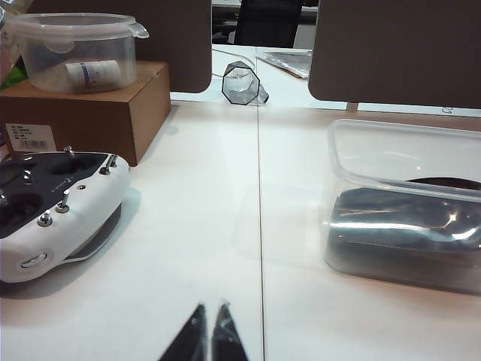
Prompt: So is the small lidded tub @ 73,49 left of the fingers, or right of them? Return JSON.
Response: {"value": "left"}

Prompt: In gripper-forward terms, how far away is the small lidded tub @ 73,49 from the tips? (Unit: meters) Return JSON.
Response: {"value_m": 0.362}

